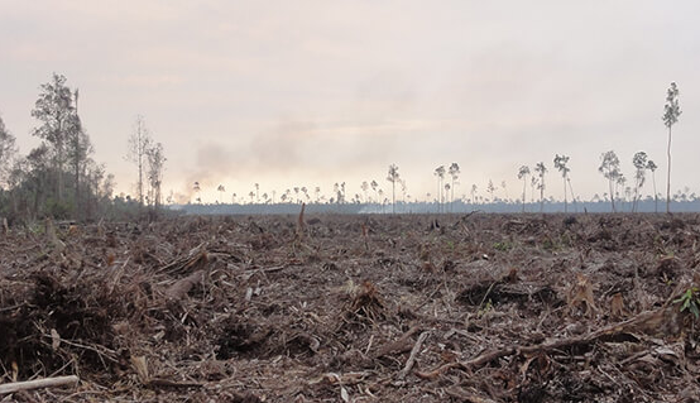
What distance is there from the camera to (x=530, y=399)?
4.10 meters

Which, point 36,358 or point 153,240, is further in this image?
point 153,240

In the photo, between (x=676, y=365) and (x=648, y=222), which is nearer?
(x=676, y=365)

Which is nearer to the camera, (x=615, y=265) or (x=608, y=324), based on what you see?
(x=608, y=324)

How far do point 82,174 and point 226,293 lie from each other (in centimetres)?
4523

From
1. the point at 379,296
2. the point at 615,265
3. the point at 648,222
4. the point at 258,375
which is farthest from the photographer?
the point at 648,222

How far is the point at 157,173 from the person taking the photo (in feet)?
175

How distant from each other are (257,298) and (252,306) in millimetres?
412

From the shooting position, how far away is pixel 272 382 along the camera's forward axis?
4696 mm

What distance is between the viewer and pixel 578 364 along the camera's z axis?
453 centimetres

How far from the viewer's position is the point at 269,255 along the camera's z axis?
36.9ft

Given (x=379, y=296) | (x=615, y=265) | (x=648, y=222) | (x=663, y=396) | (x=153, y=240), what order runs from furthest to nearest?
(x=648, y=222) > (x=153, y=240) > (x=615, y=265) > (x=379, y=296) > (x=663, y=396)

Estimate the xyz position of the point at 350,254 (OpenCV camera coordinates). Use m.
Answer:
(0.01, 1.16, 12.38)

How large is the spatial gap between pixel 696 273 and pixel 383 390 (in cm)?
306

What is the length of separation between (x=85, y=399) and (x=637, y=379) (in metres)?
4.08

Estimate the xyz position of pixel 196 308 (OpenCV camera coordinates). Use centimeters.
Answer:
(-183, 128, 679)

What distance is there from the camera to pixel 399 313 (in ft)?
21.2

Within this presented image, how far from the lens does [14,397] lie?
385 cm

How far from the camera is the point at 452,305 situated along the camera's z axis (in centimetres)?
705

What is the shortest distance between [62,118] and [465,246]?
36019 mm

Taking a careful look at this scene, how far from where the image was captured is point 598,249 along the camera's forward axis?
526 inches

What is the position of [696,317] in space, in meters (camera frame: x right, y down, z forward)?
(2.93, 0.98, 4.75)

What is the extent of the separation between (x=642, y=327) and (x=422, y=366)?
1997mm
